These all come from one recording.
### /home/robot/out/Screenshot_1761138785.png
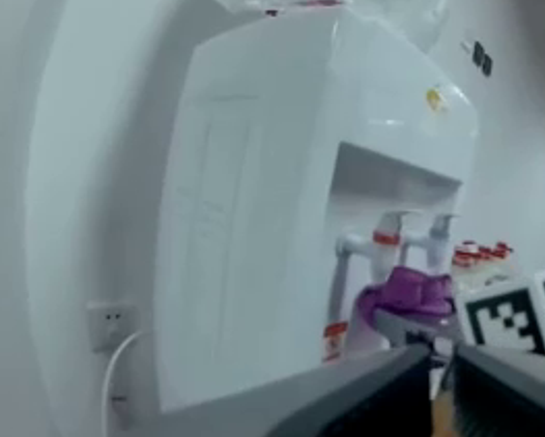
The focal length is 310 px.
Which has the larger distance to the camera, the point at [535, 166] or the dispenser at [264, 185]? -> the point at [535, 166]
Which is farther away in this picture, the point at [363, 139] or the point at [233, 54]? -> the point at [233, 54]
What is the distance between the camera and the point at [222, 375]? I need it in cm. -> approx. 30.1 cm
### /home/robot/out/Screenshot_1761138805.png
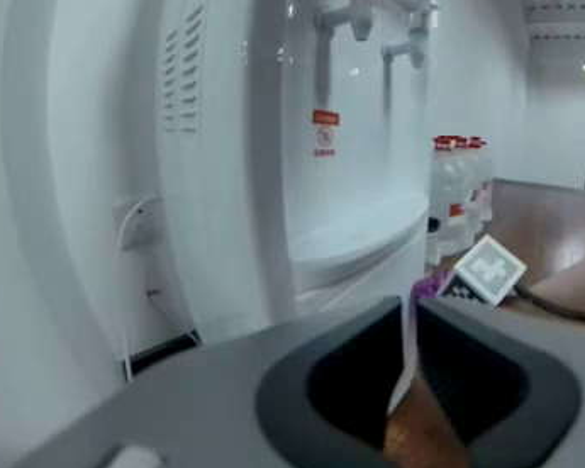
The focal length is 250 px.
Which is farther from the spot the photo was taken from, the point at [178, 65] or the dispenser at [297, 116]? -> the point at [178, 65]
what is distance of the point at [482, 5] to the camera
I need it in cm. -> approx. 105.3 cm
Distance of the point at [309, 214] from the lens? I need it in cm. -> approx. 23.7 cm
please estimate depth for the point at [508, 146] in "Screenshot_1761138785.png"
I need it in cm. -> approx. 138.2 cm
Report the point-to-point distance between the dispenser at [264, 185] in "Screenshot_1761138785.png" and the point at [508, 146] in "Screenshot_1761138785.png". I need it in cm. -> approx. 177.9 cm
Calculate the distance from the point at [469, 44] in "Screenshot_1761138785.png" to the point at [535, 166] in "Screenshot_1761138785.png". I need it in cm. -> approx. 147.6 cm
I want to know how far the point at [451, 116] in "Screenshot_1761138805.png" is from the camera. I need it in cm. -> approx. 115.1 cm
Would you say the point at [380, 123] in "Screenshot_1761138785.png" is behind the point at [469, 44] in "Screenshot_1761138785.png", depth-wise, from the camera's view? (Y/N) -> N
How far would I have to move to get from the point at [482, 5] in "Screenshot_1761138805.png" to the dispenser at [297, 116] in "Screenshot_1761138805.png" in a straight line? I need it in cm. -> approx. 225.8 cm
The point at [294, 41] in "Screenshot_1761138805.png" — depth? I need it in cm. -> approx. 17.1 cm
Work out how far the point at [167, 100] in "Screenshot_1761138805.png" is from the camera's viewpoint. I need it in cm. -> approx. 27.8 cm
